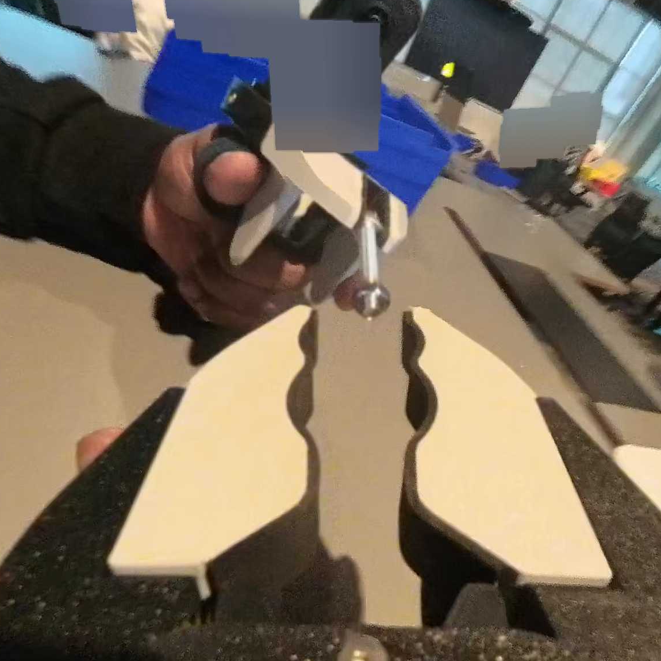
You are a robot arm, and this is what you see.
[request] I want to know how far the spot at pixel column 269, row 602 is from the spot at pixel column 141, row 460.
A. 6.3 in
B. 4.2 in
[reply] B
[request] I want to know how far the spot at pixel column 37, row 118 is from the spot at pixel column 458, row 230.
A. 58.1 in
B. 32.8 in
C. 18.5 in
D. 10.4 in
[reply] C
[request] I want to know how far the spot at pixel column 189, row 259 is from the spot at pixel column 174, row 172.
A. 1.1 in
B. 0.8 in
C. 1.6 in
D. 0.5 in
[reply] C
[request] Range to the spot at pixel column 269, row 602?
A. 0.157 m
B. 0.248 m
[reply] A
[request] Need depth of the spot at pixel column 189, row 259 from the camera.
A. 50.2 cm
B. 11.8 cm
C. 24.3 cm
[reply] C
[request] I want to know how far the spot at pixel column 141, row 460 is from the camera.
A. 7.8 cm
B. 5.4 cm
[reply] A
